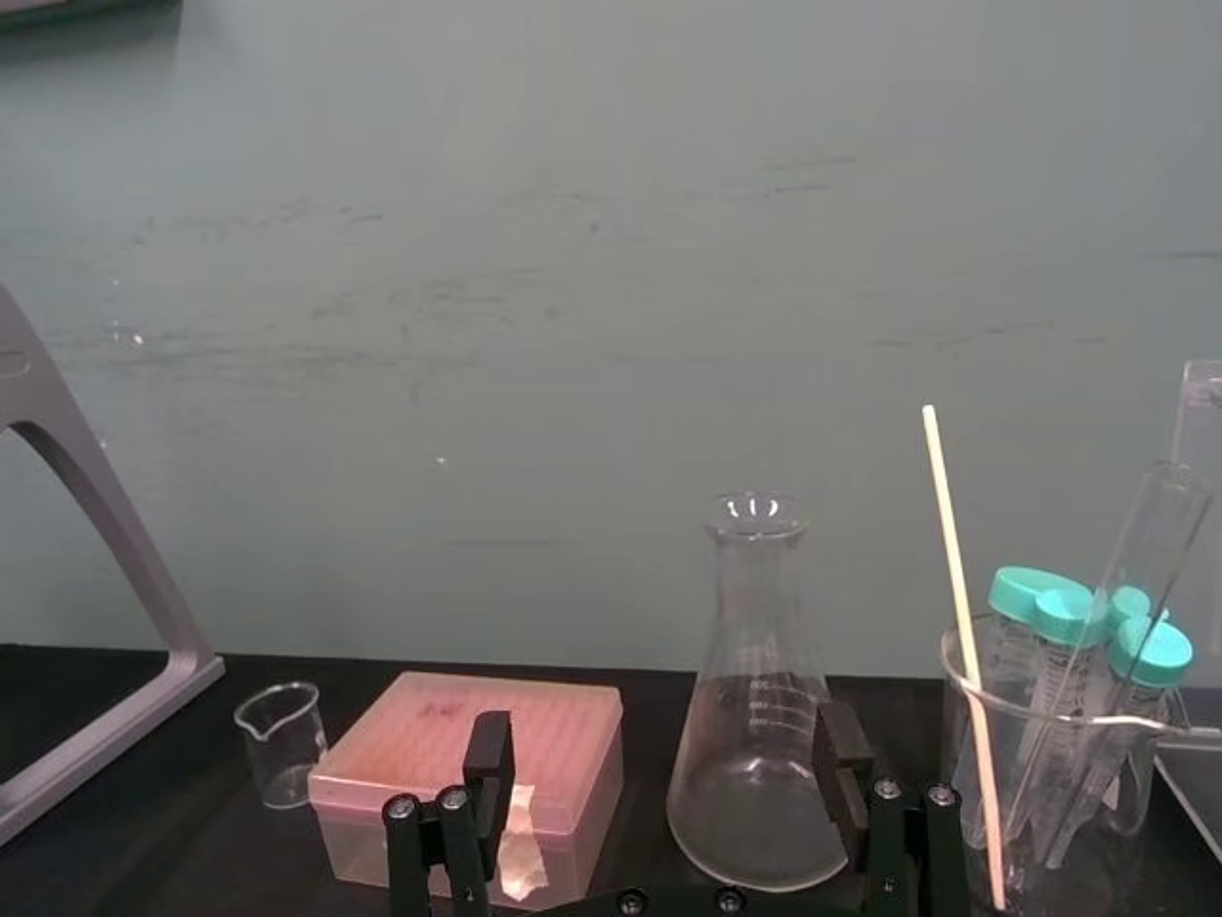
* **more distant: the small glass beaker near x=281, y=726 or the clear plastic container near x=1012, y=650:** The small glass beaker
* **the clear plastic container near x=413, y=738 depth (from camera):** 333 mm
